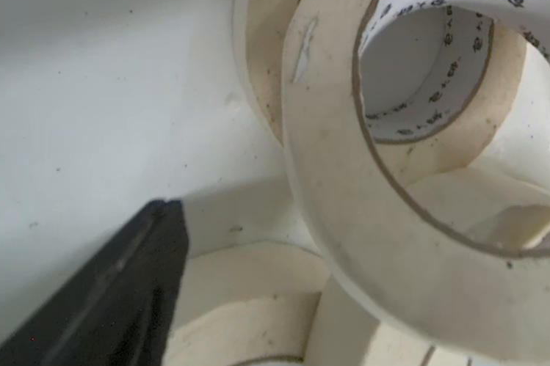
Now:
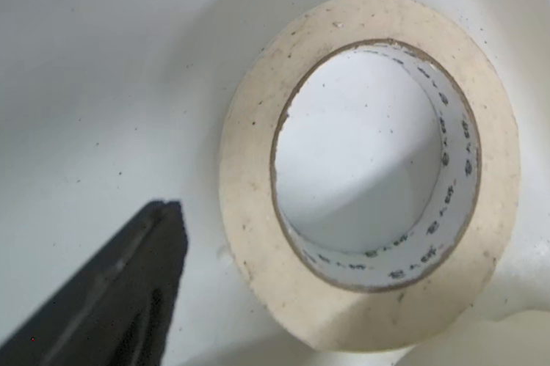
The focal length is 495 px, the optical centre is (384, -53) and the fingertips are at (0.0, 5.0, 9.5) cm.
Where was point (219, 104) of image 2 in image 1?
out of view
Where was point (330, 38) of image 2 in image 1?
out of view
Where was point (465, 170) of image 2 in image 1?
[473, 47]
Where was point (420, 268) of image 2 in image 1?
[427, 128]
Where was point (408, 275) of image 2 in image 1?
[416, 133]
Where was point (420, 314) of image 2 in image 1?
[427, 162]
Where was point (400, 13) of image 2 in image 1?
out of view
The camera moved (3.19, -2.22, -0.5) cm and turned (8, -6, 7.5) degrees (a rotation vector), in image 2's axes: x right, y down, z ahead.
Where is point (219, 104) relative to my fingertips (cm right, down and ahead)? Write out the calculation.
Same point in image 1: out of view, so can't triangulate
Estimated depth: about 19.8 cm
Right of the camera: about -6.6 cm
Down from the camera: about 5.9 cm
Offset = (right, down, depth) - fingertips = (-6.6, 5.9, 19.8) - (0.0, 5.0, 9.5) = (-6.6, 0.9, 10.3) cm
Would the fingertips close on that exact spot? no
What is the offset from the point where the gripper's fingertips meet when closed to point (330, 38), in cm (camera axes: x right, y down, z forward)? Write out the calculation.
Same point in image 1: out of view, so can't triangulate
Estimated depth: about 18.0 cm
Right of the camera: about -2.0 cm
Down from the camera: about 3.1 cm
Offset = (right, down, depth) - fingertips = (-2.0, 3.1, 18.0) - (0.0, 5.0, 9.5) = (-2.0, -1.9, 8.5) cm
Would the fingertips close on that exact spot? no
